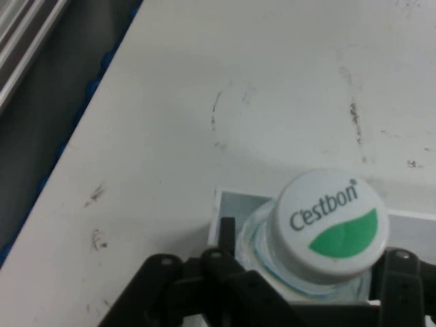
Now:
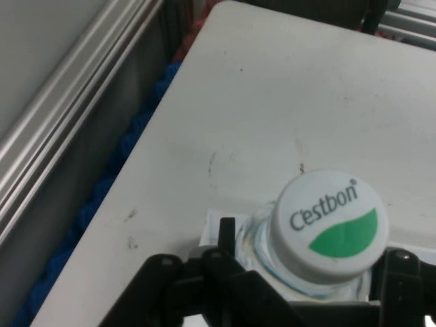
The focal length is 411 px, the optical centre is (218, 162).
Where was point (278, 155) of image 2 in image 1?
[316, 93]
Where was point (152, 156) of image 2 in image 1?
[124, 103]
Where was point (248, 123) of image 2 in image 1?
[268, 47]
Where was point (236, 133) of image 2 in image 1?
[250, 63]
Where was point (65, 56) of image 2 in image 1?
out of view
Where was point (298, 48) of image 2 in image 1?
out of view
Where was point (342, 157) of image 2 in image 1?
[413, 91]
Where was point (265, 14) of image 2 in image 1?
out of view
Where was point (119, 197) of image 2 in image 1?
[76, 168]
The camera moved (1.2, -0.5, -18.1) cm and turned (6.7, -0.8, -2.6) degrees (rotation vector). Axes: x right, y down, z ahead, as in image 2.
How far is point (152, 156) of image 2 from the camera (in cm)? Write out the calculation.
In image 1: (124, 103)
Lens distortion: small
Corrected for the turn = (124, 103) rotated by (-6.7, 0.8, 2.6) degrees = (133, 148)
Parallax in x = 133 - 152 = -19 px
Pixels from centre = 133 - 218 = -85 px
Depth = (focal length × move right - pixels from centre × move ahead) / parallax = (411 × 1.2 - (-85) × (-18.1)) / (-19) = (493.2 - 1538.5) / (-19) = -1045.3 / (-19) = 55.0 cm
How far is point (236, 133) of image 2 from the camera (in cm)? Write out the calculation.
In image 1: (250, 63)
Lens distortion: small
Corrected for the turn = (250, 63) rotated by (-6.7, 0.8, 2.6) degrees = (258, 114)
Parallax in x = 258 - 236 = 22 px
Pixels from centre = 258 - 218 = 40 px
Depth = (focal length × move right - pixels from centre × move ahead) / parallax = (411 × 1.2 - 40 × (-18.1)) / 22 = (493.2 - (-724)) / 22 = 1217.2 / 22 = 55.3 cm
